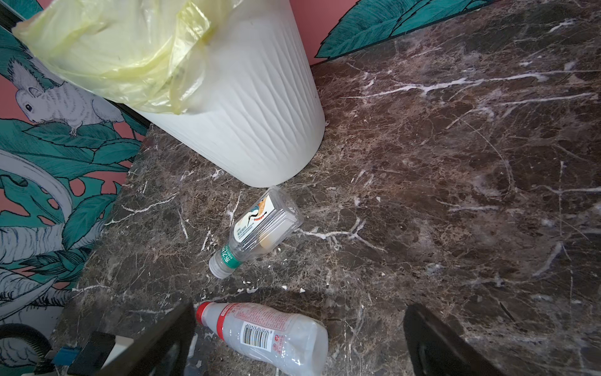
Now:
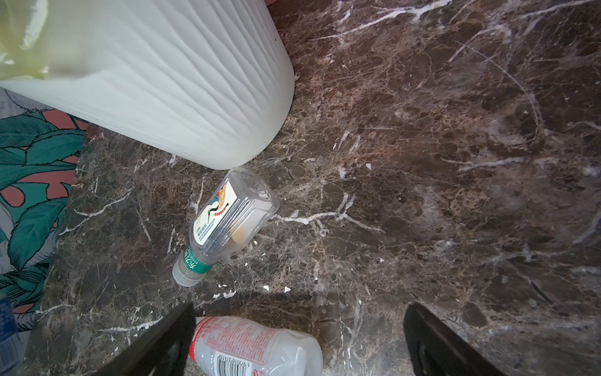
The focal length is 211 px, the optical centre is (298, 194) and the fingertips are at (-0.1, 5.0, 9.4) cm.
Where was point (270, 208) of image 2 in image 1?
[295, 222]
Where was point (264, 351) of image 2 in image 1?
[285, 323]
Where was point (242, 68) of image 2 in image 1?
[291, 116]
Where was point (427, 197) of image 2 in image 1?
[423, 228]
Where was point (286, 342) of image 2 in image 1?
[302, 319]
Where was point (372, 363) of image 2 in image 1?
[368, 358]
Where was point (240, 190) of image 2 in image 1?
[277, 203]
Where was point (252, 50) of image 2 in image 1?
[299, 105]
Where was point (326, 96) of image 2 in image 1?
[349, 141]
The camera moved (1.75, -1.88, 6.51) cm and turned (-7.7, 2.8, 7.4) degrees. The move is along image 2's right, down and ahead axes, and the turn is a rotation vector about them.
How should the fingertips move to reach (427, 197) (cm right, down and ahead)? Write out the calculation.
In image 1: (423, 228)
Lens distortion: small
Corrected for the turn = (423, 228) rotated by (7.7, -2.8, -7.4) degrees = (410, 184)
Parallax in x = 410 − 427 = -17 px
Pixels from centre = 410 − 298 = 112 px
Depth = (focal length × move right − pixels from centre × move ahead) ÷ parallax = (211 × 1.75 − 112 × 6.51) ÷ (-17) = (369.25 − 729.12) ÷ (-17) = -359.87 ÷ (-17) = 21.2 cm
Right of the camera ≈ 13.1 cm
Down from the camera ≈ 0.2 cm
Offset = (right, down, depth) − fingertips = (13.1, 0.2, 21.2) − (-0.1, 5.0, 9.4) = (13.2, -4.8, 11.8) cm
Between the fingers? no
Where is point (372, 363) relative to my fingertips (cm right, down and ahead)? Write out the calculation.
In image 1: (368, 358)
Lens distortion: small
Corrected for the turn = (368, 358) rotated by (7.7, -2.8, -7.4) degrees = (368, 306)
Parallax in y = 306 − 363 = -57 px
Pixels from centre = 306 − 194 = 112 px
Depth = (focal length × move down − pixels from centre × move ahead) ÷ parallax = (211 × (-1.88) − 112 × 6.51) ÷ (-57) = (-396.68 − 729.12) ÷ (-57) = -1125.8 ÷ (-57) = 19.8 cm
Right of the camera ≈ 7.0 cm
Down from the camera ≈ 14.8 cm
Offset = (right, down, depth) − fingertips = (7.0, 14.8, 19.8) − (-0.1, 5.0, 9.4) = (7.1, 9.8, 10.4) cm
Between the fingers? no
